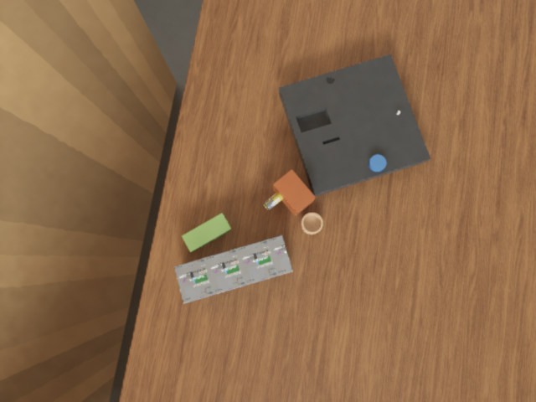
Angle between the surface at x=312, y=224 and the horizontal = 0°
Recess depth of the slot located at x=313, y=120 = 14 millimetres
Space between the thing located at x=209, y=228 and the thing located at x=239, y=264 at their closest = 18 millimetres
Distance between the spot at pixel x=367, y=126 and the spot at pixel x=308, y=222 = 198 millimetres
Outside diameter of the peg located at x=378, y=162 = 29 millimetres
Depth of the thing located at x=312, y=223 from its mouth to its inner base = 13 millimetres
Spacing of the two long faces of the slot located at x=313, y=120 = 31 millimetres
